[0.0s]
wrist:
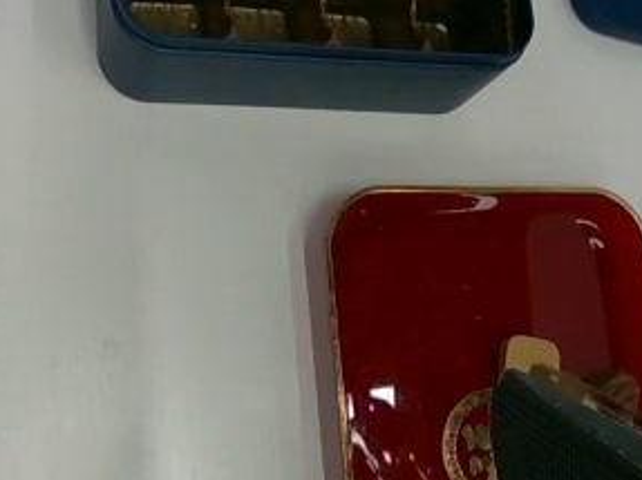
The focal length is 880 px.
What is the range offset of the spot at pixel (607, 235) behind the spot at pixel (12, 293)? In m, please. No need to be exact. 0.09 meters
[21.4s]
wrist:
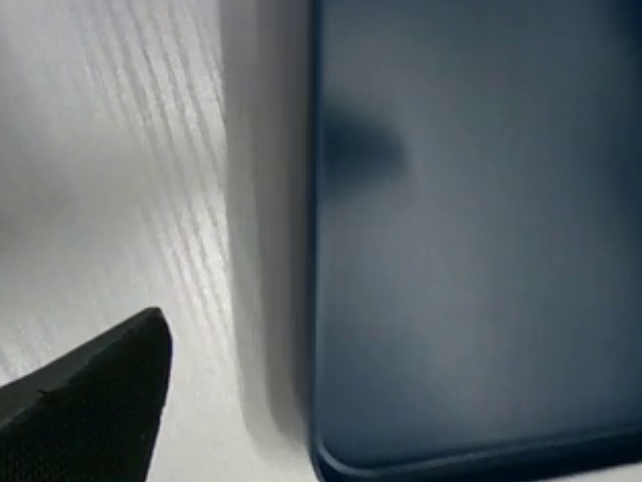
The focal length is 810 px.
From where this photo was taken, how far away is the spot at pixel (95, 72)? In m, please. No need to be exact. 0.17 meters
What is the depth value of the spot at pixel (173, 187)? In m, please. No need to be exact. 0.19 meters
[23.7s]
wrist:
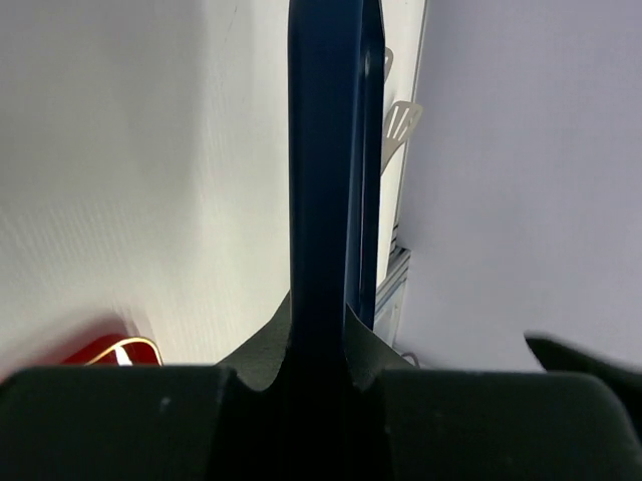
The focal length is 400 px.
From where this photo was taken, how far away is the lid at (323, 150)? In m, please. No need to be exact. 0.07 meters
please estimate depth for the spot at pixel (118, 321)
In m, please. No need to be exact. 0.26 meters
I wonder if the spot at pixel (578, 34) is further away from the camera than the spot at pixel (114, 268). Yes
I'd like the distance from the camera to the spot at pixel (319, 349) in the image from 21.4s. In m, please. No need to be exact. 0.21 meters
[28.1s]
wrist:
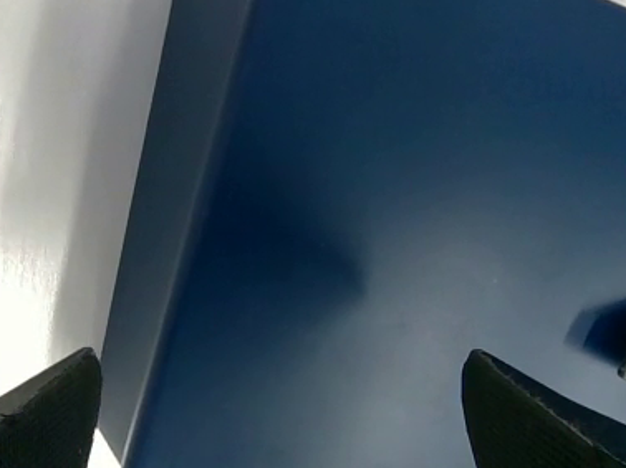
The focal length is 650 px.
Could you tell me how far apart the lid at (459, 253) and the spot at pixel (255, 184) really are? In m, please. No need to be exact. 0.06 meters
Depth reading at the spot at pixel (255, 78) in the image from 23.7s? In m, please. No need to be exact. 0.29 meters
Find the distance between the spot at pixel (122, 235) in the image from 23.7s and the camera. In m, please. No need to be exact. 0.24 meters
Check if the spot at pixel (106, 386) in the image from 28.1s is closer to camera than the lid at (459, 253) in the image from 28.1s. No
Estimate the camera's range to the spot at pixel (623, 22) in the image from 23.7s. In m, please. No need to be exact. 0.47 meters
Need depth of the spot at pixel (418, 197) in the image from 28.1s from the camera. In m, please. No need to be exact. 0.16 meters
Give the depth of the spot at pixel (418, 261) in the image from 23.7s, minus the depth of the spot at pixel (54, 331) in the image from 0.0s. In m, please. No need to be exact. 0.47 meters
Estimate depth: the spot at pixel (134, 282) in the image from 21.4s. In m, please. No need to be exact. 0.19 meters
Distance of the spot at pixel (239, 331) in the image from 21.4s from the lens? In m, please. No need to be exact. 0.20 meters
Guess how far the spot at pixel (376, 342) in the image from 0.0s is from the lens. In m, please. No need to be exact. 0.39 meters
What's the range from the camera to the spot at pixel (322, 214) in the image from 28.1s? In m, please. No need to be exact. 0.16 meters
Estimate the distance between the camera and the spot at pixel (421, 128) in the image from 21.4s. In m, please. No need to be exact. 0.21 meters
